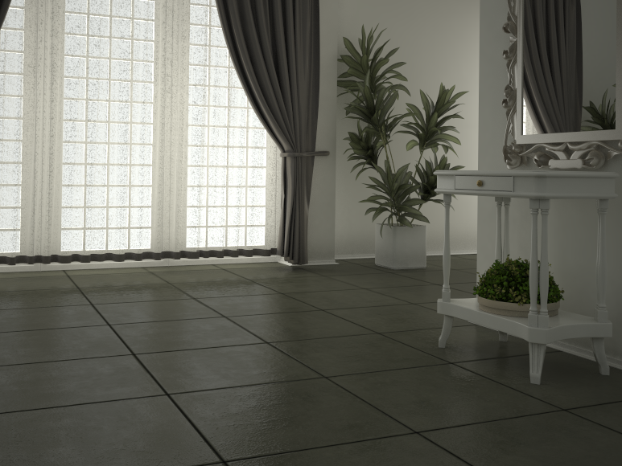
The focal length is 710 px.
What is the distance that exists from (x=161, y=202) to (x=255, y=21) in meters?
1.62

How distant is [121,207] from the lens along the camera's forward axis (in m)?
5.27

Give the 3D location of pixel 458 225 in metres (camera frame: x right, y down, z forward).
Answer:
(1.45, -0.08, 7.12)

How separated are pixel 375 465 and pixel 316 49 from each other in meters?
4.35

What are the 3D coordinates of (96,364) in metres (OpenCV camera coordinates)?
(-0.86, 0.53, 2.89)

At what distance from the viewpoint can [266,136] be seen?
19.0 ft

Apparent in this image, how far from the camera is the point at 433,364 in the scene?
3.02m

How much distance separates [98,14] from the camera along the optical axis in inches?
200

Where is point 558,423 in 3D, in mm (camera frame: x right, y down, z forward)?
(781, 598, 2360)

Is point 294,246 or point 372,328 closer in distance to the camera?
point 372,328

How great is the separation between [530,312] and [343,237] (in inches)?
151

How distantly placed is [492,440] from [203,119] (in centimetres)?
388

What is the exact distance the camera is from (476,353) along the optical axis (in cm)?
323

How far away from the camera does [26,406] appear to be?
93.2 inches

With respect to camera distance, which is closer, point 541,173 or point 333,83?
point 541,173

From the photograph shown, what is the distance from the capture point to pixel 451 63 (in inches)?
273

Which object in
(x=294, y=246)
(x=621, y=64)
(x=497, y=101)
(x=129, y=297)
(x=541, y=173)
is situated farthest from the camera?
(x=294, y=246)

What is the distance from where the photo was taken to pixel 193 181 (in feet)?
18.1

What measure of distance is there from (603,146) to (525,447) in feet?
4.71

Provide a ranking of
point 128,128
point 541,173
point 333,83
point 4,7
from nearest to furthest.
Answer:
point 541,173 → point 4,7 → point 128,128 → point 333,83

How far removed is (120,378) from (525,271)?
5.52ft

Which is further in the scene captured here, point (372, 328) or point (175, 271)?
point (175, 271)

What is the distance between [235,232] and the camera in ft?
18.7
